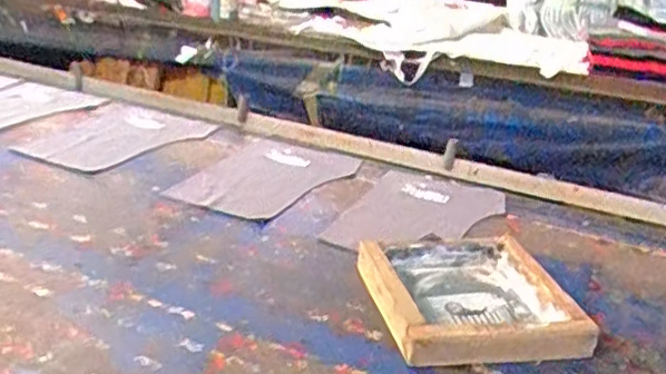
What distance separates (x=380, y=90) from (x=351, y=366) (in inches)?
51.66

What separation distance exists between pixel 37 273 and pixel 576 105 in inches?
57.92

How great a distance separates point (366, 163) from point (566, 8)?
4.317ft

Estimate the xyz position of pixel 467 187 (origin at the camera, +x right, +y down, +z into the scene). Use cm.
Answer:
(25.3, 0.1, 129.6)

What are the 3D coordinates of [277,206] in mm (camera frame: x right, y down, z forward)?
(-91, 32, 1139)

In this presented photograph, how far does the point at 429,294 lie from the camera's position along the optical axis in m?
0.965

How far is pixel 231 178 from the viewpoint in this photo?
3.944 ft

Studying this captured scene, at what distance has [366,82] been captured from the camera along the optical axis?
79.25 inches

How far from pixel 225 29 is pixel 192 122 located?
0.781m

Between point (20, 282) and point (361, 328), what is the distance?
0.441 meters

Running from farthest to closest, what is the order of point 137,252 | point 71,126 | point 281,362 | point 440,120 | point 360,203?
1. point 440,120
2. point 71,126
3. point 360,203
4. point 137,252
5. point 281,362

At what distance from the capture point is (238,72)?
82.75 inches

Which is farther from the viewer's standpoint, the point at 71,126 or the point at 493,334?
the point at 71,126

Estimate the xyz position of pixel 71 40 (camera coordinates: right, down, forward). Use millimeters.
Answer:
(-894, -501, 2356)

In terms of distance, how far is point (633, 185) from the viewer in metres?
1.869

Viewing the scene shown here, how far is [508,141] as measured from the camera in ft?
6.506

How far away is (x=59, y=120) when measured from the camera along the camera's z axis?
1.356 metres

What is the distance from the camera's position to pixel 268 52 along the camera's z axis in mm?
2073

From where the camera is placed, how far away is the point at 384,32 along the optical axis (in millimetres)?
2151

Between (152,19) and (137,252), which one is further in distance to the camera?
(152,19)

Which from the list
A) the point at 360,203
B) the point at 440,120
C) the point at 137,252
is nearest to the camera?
the point at 137,252

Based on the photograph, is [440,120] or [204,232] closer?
[204,232]

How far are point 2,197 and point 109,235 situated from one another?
0.667ft
